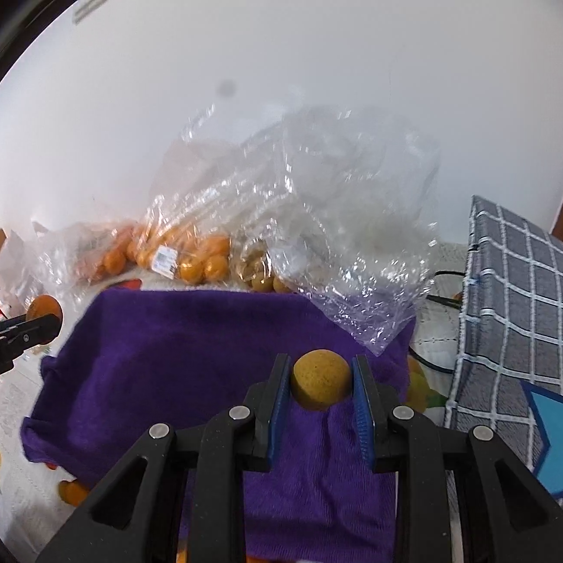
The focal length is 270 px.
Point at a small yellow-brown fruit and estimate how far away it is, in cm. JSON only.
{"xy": [321, 376], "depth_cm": 10.9}
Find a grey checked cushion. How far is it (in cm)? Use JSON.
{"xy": [535, 319], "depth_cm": 19.9}
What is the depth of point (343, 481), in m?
0.147
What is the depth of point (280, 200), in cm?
26.6
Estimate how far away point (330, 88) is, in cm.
25.8
